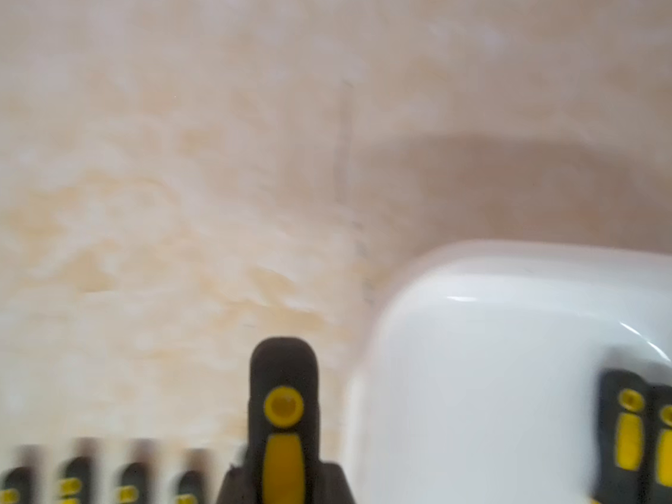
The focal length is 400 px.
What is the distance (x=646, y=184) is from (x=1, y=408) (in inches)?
14.41

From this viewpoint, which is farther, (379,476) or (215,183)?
(215,183)

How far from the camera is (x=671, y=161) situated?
0.22 meters

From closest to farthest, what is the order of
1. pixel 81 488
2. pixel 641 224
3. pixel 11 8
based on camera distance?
1. pixel 81 488
2. pixel 641 224
3. pixel 11 8

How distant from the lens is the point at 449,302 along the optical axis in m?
0.21

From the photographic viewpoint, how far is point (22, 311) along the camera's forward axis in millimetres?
213

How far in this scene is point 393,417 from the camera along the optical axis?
0.20 metres

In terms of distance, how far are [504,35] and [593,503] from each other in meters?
0.22

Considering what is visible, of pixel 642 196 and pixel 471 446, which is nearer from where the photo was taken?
pixel 471 446

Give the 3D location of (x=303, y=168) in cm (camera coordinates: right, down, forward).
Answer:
(-2.0, -4.3, 22.4)

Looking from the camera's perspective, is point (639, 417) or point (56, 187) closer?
point (639, 417)

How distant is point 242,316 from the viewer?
21.3 cm

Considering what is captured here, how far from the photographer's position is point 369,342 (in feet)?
0.69

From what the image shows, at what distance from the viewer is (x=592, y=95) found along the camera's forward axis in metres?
0.23

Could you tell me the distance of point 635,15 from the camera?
9.26 inches

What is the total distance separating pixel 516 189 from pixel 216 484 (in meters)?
0.21

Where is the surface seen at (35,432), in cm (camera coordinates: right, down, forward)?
(-17.4, 9.7, 20.3)

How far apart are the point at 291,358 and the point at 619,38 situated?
9.71 inches

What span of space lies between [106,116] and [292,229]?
13.4 cm

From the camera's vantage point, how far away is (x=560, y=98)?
0.752 ft

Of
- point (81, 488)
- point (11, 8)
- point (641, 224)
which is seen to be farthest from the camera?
point (11, 8)

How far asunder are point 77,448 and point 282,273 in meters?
0.15

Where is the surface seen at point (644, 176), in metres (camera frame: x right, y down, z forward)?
(0.148, -0.034, 0.223)
